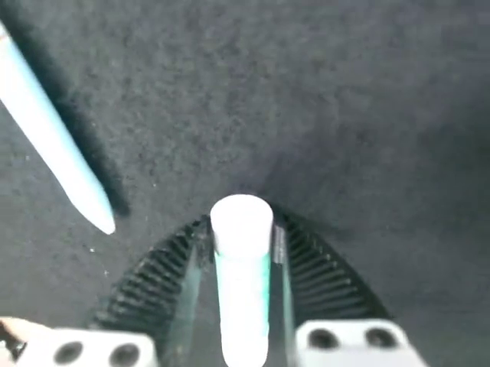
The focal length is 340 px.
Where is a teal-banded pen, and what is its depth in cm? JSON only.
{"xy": [242, 294], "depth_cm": 13.5}
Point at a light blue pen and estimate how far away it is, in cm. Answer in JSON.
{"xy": [46, 131], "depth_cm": 12.2}
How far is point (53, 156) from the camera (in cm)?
12.8
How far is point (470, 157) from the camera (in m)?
0.103
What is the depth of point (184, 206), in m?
0.137
